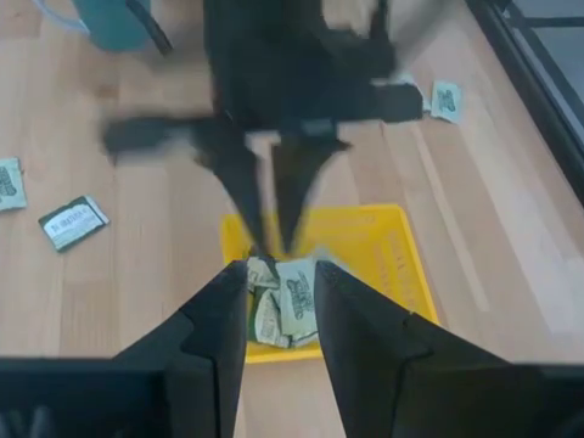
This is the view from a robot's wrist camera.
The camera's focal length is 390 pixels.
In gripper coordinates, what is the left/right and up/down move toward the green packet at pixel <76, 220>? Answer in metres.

Left by 0.163 m and down by 0.073 m

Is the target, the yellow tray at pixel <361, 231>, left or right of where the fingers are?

Right

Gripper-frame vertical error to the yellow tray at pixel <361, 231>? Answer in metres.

Down by 0.078 m

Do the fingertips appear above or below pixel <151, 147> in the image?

Below

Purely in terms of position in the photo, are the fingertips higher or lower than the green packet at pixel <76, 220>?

Lower

